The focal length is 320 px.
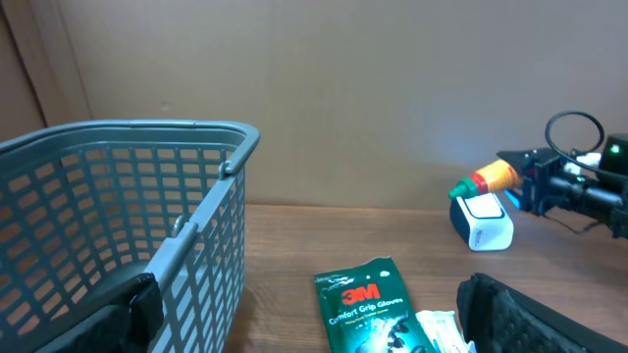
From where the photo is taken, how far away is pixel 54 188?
454mm

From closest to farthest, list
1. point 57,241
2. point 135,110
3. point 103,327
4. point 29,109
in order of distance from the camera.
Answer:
1. point 103,327
2. point 57,241
3. point 29,109
4. point 135,110

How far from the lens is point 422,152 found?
718 mm

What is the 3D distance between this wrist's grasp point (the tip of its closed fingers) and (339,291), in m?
0.44

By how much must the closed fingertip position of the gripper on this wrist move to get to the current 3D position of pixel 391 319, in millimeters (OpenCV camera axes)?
(105, 161, 340)

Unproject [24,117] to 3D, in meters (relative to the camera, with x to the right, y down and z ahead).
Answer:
(-0.552, -0.114, 0.598)

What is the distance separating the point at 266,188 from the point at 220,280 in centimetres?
45.9

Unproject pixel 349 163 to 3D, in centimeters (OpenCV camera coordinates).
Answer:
(8.1, -3.2, 74.1)

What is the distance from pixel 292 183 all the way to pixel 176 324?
543 millimetres

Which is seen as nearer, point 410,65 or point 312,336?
point 312,336

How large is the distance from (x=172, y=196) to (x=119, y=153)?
0.332 feet

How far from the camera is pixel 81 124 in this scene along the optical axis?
0.45 m

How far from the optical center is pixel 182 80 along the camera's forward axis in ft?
2.25

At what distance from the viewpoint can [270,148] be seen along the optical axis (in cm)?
74.0

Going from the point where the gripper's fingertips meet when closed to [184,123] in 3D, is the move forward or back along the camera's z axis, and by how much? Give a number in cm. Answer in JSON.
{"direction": "forward", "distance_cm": 34.7}

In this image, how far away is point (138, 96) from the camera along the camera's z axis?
70.9cm

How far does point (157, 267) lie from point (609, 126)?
870mm

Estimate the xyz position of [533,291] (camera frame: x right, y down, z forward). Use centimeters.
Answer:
(37.0, 19.4, 53.4)

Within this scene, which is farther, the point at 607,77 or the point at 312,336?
the point at 607,77

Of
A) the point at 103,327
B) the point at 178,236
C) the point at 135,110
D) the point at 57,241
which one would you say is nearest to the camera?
the point at 103,327

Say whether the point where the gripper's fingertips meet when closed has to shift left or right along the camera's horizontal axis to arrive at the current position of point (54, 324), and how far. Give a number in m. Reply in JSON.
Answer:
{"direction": "left", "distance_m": 0.051}

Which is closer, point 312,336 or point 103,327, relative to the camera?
point 103,327

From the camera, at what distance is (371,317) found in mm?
447

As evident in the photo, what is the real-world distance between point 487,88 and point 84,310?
736mm

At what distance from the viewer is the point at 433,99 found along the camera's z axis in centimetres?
66.5

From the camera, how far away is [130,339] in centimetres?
8.2

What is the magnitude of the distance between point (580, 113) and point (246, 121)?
0.70 m
